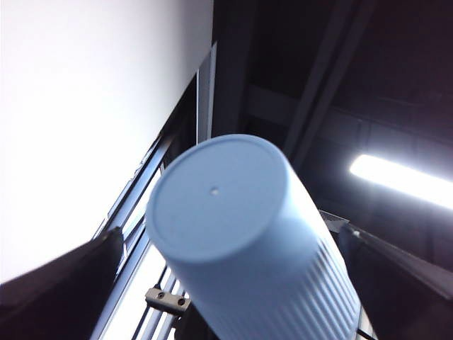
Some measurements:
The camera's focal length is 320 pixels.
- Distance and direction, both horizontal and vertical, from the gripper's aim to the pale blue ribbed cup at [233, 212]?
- 0.001 metres right, 0.023 metres up.
